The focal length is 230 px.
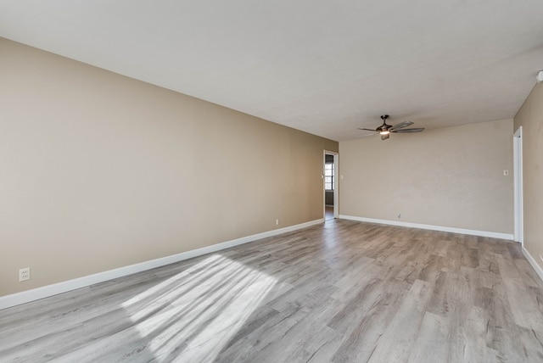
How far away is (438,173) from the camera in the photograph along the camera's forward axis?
5.73 metres

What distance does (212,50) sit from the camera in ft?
8.03

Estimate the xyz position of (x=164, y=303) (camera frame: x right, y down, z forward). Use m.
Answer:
(-1.13, 1.28, 2.38)

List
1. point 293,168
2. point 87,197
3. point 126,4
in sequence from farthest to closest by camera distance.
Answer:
point 293,168 → point 87,197 → point 126,4

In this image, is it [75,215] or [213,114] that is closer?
[75,215]

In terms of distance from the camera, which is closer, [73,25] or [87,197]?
[73,25]

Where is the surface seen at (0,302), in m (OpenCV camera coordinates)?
(-2.71, 1.21, 2.26)

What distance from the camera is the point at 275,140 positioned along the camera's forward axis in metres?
5.32

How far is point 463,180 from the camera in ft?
17.7

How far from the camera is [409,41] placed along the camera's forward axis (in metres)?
2.26

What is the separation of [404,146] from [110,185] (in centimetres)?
673

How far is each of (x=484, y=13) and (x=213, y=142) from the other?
3.63m

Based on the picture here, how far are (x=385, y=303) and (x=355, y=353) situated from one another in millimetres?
887

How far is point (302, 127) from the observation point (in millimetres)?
5770

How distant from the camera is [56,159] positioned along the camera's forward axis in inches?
101

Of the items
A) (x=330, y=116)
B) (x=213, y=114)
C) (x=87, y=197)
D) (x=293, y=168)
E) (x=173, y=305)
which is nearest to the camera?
(x=173, y=305)

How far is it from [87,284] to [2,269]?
76 centimetres

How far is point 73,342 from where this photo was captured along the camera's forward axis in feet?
5.98

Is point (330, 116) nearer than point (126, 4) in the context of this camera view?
No

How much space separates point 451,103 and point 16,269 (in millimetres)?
6378

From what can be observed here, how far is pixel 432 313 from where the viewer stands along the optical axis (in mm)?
2186

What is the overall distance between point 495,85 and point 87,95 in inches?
215

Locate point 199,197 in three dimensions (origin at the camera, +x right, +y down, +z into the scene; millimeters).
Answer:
(-1224, 268, 3867)
